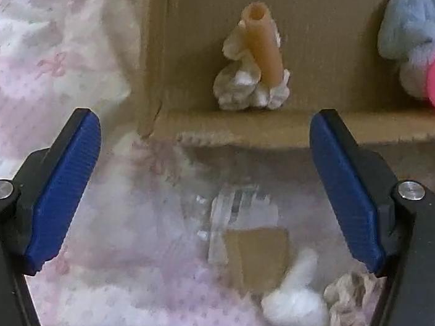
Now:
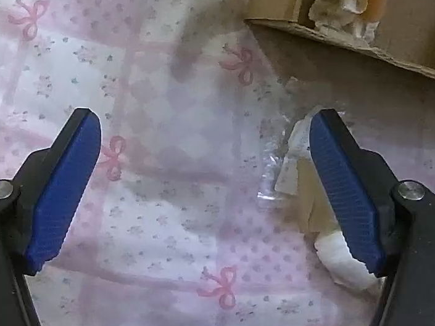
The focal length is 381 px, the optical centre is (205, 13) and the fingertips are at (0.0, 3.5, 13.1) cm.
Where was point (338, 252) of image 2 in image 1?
[279, 311]
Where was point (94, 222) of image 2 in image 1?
[52, 311]
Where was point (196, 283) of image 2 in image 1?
out of view
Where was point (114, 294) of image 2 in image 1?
out of view
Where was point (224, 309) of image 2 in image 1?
out of view
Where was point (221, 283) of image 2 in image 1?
out of view
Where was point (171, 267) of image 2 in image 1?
out of view
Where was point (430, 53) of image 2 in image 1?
[359, 91]
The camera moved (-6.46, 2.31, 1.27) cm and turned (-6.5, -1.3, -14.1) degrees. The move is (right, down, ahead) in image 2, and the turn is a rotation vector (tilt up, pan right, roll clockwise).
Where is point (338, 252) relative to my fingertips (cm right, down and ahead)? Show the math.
Match in image 1: (279, 311)
Lens distortion: too large to triangulate
Depth by eye ≈ 16.4 cm
Right of the camera ≈ 7.1 cm
Down from the camera ≈ 12.8 cm
From the fingertips = (right, down, depth) - fingertips = (7.1, 12.8, 16.4) - (0.0, 3.5, 13.1) = (7.1, 9.3, 3.3) cm
Is that point where the fingertips would close? no
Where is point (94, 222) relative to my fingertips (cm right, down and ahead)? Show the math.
Match in image 1: (52, 311)
Lens distortion: too large to triangulate
Depth by eye ≈ 16.0 cm
Right of the camera ≈ -5.4 cm
Down from the camera ≈ 10.2 cm
From the fingertips = (right, down, depth) - fingertips = (-5.4, 10.2, 16.0) - (0.0, 3.5, 13.1) = (-5.4, 6.7, 2.9) cm
Is that point where the fingertips would close? no
